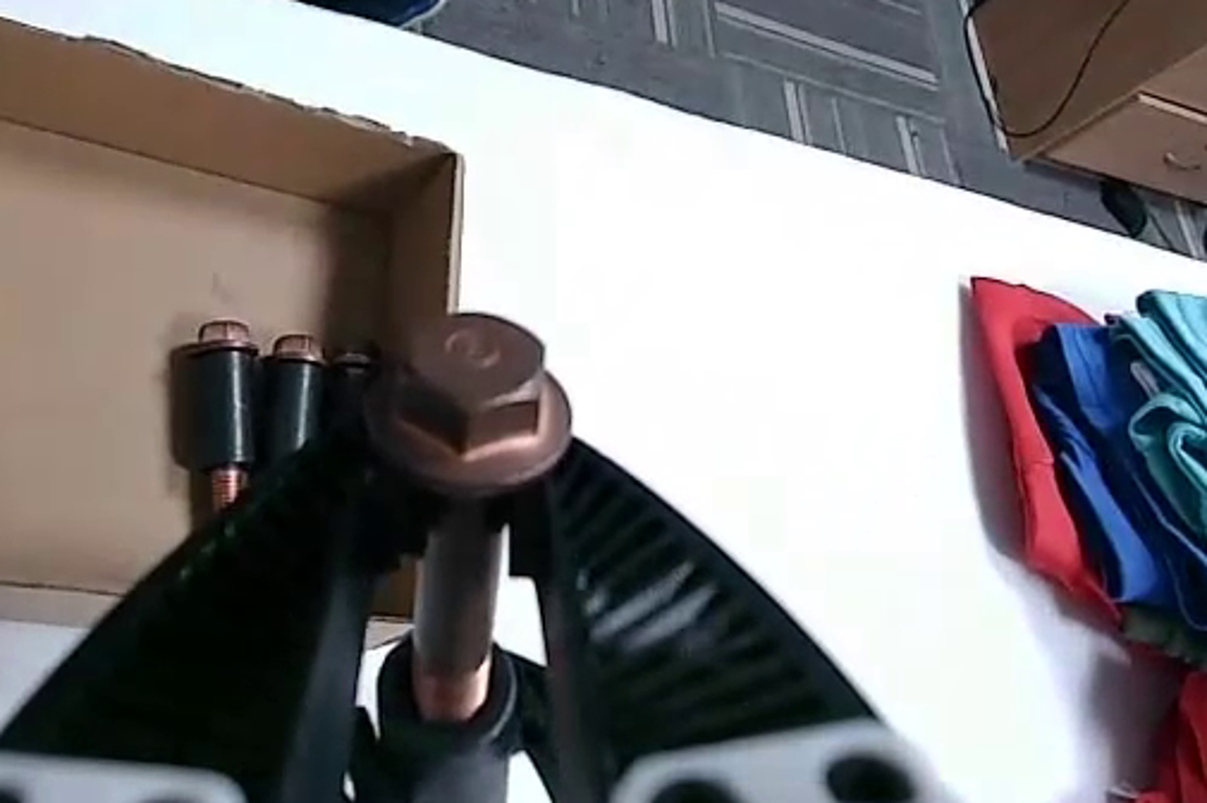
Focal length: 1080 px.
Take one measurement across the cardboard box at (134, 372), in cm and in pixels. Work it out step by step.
Real size: about 16.5 cm
Edges: (59, 622), (222, 85)
Size in the image = sqrt((222 - 59)^2 + (622 - 85)^2) = 561 px
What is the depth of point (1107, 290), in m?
0.600
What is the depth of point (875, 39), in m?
1.977
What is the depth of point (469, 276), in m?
0.420
